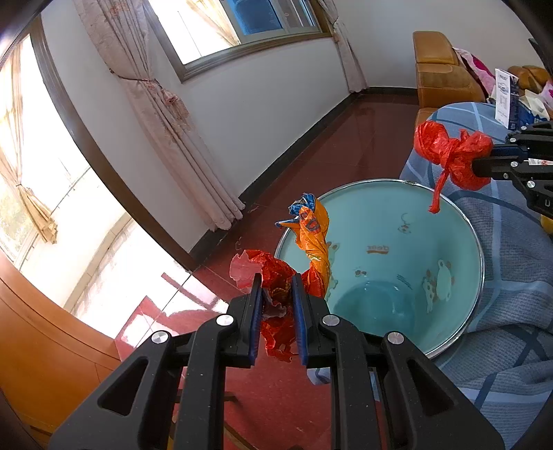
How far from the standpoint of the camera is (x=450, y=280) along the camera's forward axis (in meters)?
0.196

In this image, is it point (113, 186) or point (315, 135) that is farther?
point (315, 135)

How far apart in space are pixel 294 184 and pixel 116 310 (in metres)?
1.662

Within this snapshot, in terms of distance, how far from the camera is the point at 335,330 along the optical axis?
0.231 ft

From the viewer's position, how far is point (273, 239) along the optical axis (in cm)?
113.5

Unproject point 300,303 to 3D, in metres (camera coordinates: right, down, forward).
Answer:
(0.011, 0.034, 0.091)

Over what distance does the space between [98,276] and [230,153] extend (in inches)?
79.57

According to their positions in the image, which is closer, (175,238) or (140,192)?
(140,192)

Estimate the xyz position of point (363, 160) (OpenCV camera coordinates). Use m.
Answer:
(0.605, -0.465, 1.349)

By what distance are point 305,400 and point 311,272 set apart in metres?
0.718

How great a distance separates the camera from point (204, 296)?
1021mm

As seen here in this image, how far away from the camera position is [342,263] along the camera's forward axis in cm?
34.2

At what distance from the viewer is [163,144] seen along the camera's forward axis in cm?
76.3

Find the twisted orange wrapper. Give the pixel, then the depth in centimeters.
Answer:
[313,239], 15.8 centimeters

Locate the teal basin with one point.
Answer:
(467, 239)

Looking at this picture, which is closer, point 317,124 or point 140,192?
point 140,192

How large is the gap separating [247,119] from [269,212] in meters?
0.600

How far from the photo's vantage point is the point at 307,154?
5.326 feet

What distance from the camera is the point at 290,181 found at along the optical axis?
4.732ft
